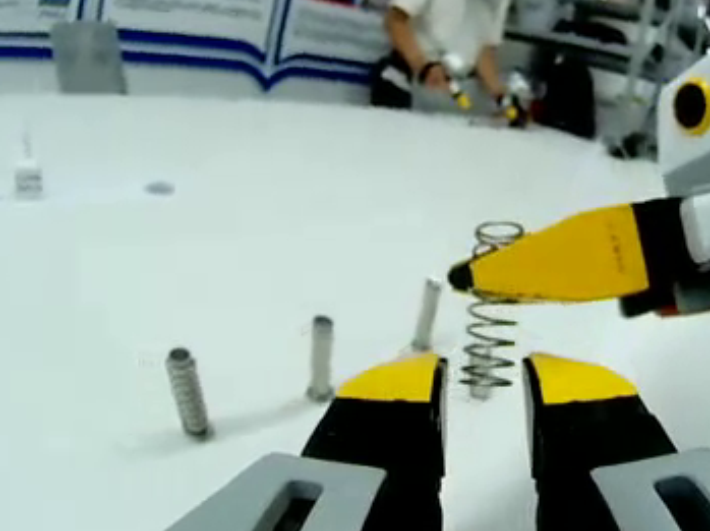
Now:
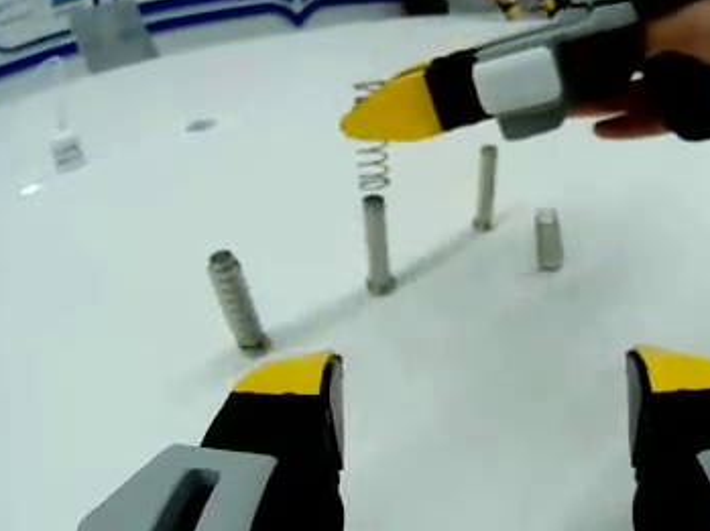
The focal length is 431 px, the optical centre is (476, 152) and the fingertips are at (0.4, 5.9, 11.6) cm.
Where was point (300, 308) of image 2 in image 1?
[242, 402]
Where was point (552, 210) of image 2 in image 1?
[486, 342]
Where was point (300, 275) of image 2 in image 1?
[243, 372]
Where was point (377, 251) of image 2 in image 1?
[320, 363]
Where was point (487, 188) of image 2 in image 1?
[428, 315]
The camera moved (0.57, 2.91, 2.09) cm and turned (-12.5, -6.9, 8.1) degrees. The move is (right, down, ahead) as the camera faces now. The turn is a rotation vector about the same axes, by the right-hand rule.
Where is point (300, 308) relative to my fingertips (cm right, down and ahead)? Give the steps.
Same point in image 1: (242, 402)
Lens distortion: too large to triangulate
Depth by eye ~ 21.0 cm
Right of the camera ~ -9.6 cm
Down from the camera ~ 8.5 cm
Offset = (right, down, depth) - fingertips = (-9.6, 8.5, 21.0) - (0.4, 5.9, 11.6) = (-10.0, 2.6, 9.4) cm
Would closing now pinch that exact spot? no
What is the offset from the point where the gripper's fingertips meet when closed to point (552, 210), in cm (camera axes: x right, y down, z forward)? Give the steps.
Same point in image 1: (486, 342)
Lens distortion: too large to triangulate
Depth by eye ~ 29.4 cm
Right of the camera = (x - centre x) * depth / focal length = (552 - 476) * 29.4 / 431 = 5.2 cm
Down from the camera = (y - centre y) * depth / focal length = (210 - 152) * 29.4 / 431 = 4.0 cm
Offset = (right, down, depth) - fingertips = (5.2, 4.0, 29.4) - (0.4, 5.9, 11.6) = (4.8, -1.9, 17.8) cm
Would closing now pinch that exact spot? no
